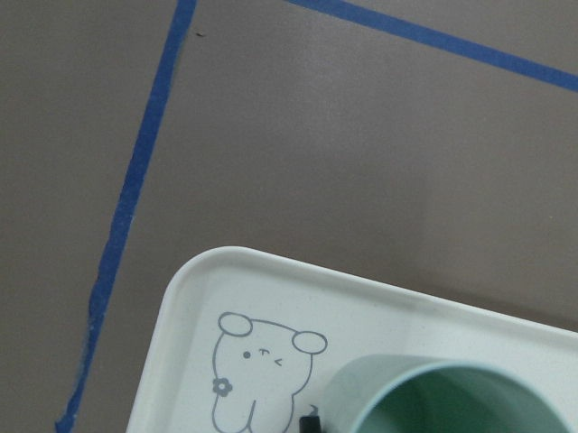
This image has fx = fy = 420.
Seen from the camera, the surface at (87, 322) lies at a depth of 22cm.
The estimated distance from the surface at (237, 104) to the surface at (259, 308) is 11cm.
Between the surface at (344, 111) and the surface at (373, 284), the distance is 10cm.
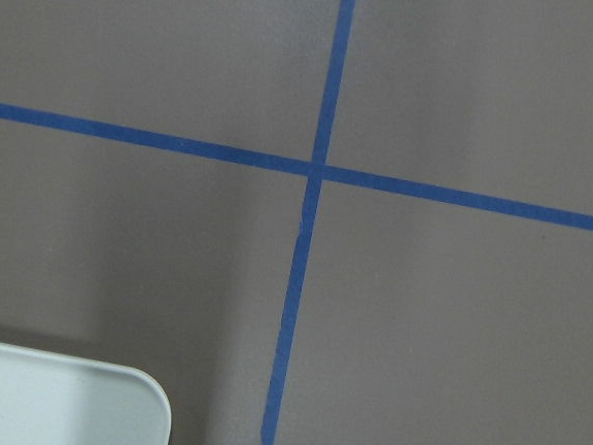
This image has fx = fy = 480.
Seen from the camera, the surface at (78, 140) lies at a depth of 32cm.
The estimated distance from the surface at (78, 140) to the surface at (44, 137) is 2cm.
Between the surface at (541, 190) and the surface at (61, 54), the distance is 34cm.
